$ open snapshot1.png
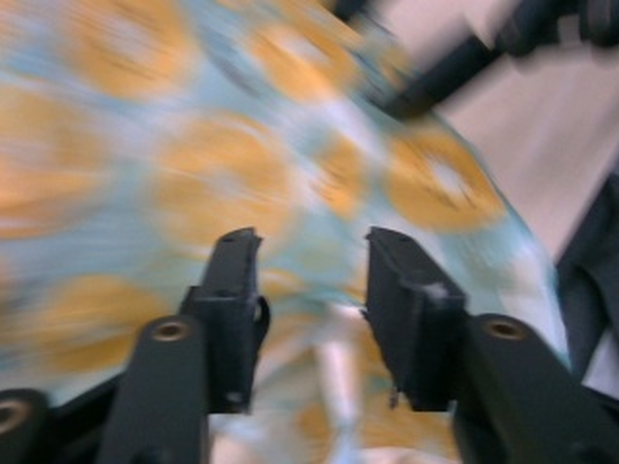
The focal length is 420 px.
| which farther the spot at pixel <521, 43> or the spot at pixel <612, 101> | The spot at pixel <612, 101> |
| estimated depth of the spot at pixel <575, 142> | 25 centimeters |
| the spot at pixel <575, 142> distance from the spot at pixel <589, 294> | 9 centimeters |
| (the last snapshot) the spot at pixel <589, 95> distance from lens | 27 centimeters |
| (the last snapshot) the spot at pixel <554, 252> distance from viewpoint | 22 centimeters |
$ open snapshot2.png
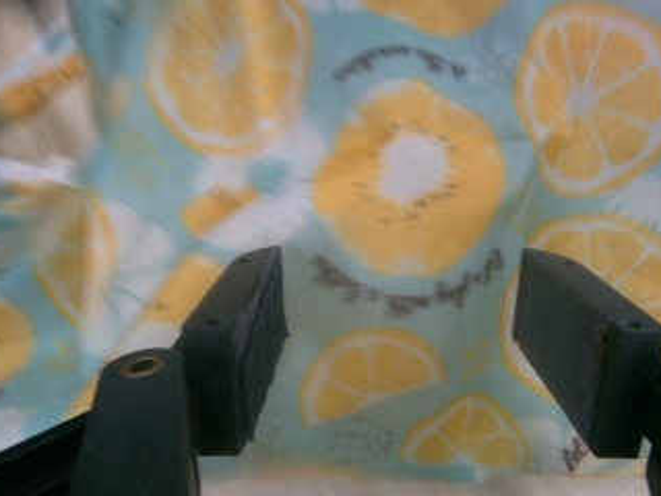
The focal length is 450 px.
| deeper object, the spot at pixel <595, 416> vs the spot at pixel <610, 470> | The spot at pixel <610, 470> |
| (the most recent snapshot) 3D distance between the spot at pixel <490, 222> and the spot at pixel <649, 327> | 9 centimeters |
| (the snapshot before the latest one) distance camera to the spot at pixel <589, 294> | 26 centimeters |
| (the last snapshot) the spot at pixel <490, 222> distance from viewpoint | 15 centimeters |
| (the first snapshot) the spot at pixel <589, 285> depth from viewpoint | 27 centimeters |
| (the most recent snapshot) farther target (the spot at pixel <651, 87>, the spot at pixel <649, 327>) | The spot at pixel <651, 87> |
